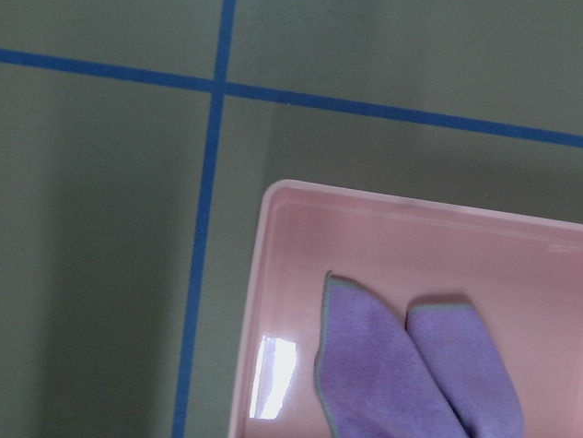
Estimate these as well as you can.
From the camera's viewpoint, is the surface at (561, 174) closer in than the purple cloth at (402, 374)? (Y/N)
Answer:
N
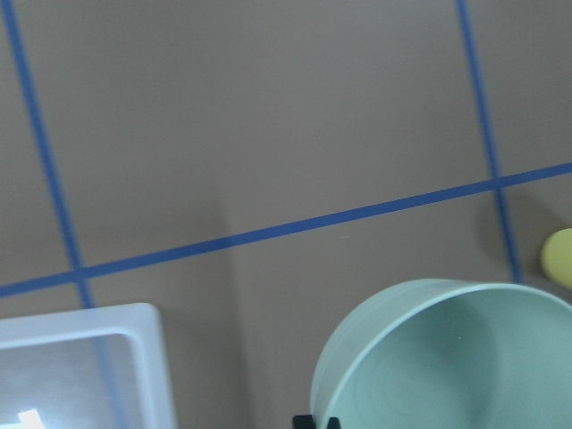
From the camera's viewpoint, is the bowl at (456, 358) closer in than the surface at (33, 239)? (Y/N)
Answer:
Y
